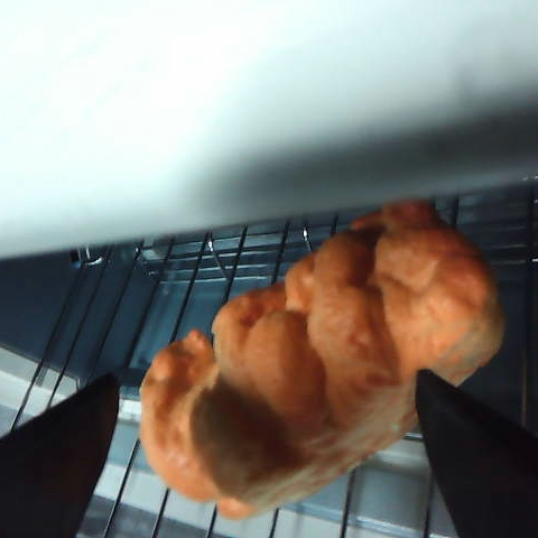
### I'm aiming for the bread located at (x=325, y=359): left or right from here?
right

